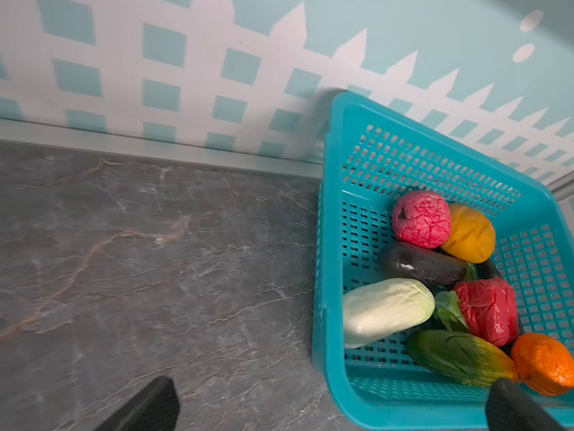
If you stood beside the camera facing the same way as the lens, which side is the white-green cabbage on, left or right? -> right
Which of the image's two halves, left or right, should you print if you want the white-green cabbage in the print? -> right
